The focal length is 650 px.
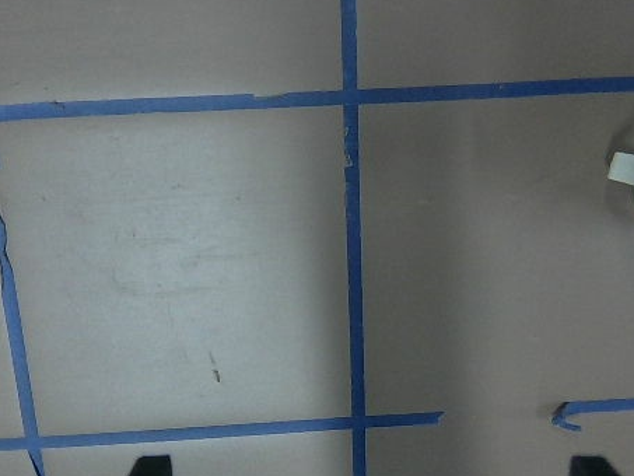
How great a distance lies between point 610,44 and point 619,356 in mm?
228

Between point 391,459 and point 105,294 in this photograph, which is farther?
point 391,459

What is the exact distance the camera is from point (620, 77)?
0.439 m

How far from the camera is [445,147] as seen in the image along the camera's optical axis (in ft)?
1.459

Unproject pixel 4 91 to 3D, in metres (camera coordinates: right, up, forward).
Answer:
(-0.204, 0.096, 0.423)

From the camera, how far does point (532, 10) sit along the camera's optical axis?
426 mm

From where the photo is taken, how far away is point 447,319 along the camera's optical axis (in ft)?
1.554

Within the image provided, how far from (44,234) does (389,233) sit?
0.785 ft

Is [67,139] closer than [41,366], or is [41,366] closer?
[67,139]

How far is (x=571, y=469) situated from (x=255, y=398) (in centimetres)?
35.7

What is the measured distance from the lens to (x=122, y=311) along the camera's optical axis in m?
0.461

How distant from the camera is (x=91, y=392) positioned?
0.474 meters

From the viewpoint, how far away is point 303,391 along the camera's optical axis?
481 mm

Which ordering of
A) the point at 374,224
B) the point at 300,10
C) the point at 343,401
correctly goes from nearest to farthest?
1. the point at 300,10
2. the point at 374,224
3. the point at 343,401

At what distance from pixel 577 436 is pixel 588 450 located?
0.016m

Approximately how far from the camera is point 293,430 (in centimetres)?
48.8

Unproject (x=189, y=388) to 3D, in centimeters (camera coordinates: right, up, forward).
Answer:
(-9.4, -11.1, 47.7)

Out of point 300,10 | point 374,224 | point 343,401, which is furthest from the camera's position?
point 343,401

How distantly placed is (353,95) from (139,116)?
14.3 centimetres

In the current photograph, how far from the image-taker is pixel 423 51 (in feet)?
1.408

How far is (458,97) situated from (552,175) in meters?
0.088

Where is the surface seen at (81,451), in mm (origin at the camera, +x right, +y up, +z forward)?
(-176, -159, 484)

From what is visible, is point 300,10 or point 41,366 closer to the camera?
point 300,10
